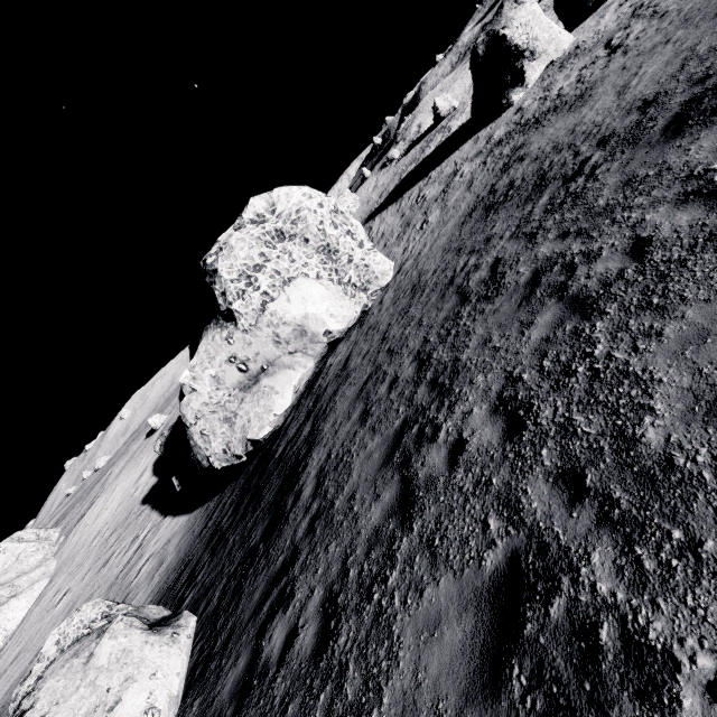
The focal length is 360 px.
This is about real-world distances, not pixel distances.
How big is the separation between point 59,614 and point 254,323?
107 feet

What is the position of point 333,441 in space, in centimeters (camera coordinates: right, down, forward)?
(-73, 242, 1038)

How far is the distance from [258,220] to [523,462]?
14.6m

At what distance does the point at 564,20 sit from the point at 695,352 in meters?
34.3

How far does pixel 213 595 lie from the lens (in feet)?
33.6

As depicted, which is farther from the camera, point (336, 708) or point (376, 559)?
point (376, 559)

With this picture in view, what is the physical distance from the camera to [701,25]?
935 cm

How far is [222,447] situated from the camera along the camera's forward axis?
1700 centimetres

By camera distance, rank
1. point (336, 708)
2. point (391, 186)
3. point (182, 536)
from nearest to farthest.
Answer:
point (336, 708) → point (182, 536) → point (391, 186)

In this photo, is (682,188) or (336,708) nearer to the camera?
(336,708)

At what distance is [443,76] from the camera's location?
227 feet

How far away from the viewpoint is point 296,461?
39.7 ft

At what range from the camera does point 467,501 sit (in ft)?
15.5

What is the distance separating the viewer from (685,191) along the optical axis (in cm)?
544

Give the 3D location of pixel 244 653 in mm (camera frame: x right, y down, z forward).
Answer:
(-2122, 5510, 6691)

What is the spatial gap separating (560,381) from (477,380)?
1.71 metres

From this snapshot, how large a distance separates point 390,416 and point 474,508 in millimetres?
3965

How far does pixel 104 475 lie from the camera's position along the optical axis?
53688mm

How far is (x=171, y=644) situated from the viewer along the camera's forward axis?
785 centimetres

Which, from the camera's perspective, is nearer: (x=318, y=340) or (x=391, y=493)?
(x=391, y=493)

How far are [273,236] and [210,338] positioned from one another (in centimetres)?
552

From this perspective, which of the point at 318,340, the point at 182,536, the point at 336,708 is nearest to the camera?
the point at 336,708

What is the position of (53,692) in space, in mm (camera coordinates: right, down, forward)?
(-6304, 6905, 7402)
